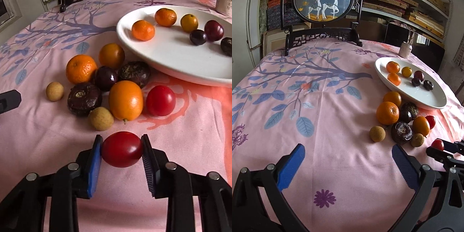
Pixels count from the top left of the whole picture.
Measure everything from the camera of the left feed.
What does the kumquat located at (126, 100) measure across? A rough figure will do.
34 millimeters

Which of these two is further from the camera: the kumquat located at (126, 100), the red tomato located at (121, 149)?
The kumquat

